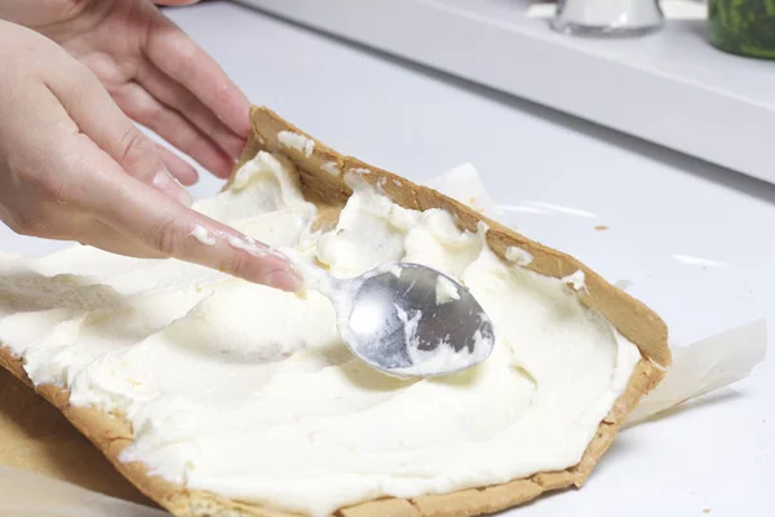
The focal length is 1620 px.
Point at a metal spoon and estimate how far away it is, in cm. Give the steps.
Location: (407, 319)
Endpoints: (296, 265), (492, 345)
Span in pixels = sqrt((492 - 296)**2 + (345 - 265)**2) = 212 px
True span ~ 8.3 cm
Distance = focal length * true span / span in pixels = 1620 * 8.3 / 212 = 63.4 cm
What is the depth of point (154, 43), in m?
0.856
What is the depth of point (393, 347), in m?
0.623
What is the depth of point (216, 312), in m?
0.654
